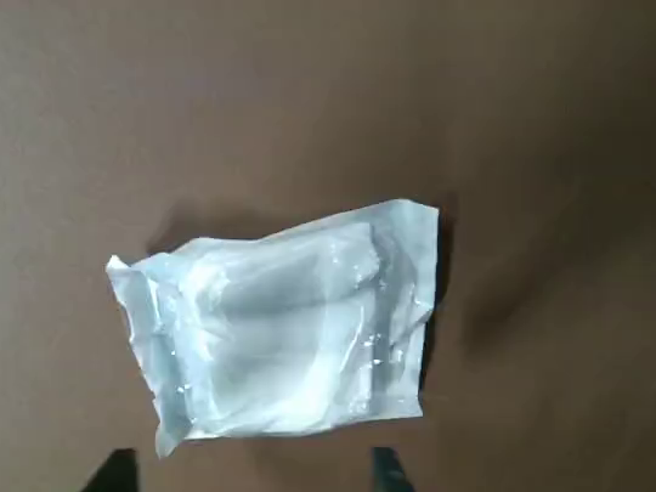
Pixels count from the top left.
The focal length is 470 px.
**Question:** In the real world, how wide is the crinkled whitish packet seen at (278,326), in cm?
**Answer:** Around 11.1 cm, I'd say.

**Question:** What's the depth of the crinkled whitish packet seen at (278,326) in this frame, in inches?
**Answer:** Close to 6.6 in.

